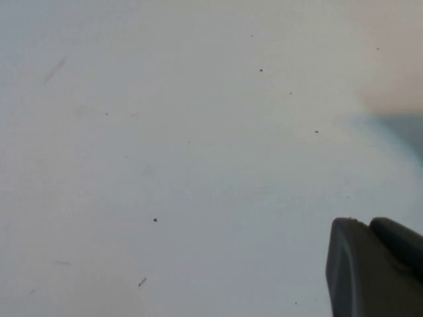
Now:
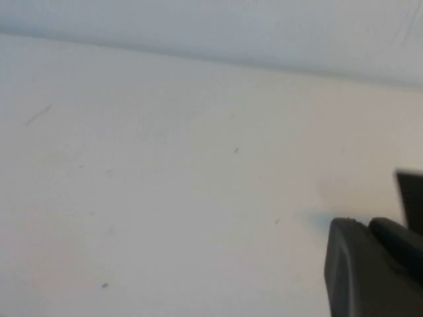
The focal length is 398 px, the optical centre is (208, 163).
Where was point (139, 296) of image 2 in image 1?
[172, 235]
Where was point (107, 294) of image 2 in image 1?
[140, 237]
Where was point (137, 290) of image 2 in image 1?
[169, 230]
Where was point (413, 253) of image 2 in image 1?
on the gripper
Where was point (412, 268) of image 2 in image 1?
on the gripper
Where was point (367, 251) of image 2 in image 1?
on the gripper
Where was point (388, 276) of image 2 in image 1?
on the gripper
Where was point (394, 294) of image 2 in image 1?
on the gripper
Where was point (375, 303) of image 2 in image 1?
on the gripper
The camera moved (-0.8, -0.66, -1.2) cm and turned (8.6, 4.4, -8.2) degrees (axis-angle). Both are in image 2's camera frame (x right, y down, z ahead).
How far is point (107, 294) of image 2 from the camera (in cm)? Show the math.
In image 1: (140, 237)
Lens distortion: small
With the camera's turn undone = (140, 237) rotated by (-8.6, -4.4, 8.2) degrees = (90, 289)
Shift in x = 90 - 107 = -17 px
Pixels from centre = 90 - 208 = -118 px
Depth = (focal length * move right - pixels from centre * move ahead) / shift = (398 * (-0.8) - (-118) * (-1.2)) / (-17) = (-318.4 - 141.6) / (-17) = -460 / (-17) = 27.1 cm
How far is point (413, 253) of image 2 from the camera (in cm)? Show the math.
In image 1: it moves with the camera, so can't triangulate
Depth: about 8.7 cm
